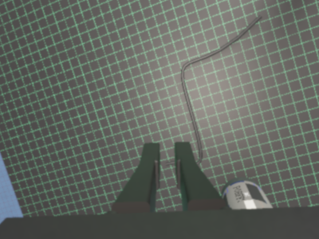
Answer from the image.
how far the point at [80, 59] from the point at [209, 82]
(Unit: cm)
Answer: The distance separating the point at [80, 59] and the point at [209, 82] is roughly 21.2 centimetres.
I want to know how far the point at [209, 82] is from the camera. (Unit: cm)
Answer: The range from the camera to the point at [209, 82] is 33.1 centimetres.
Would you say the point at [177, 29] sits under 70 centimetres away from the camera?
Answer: Yes
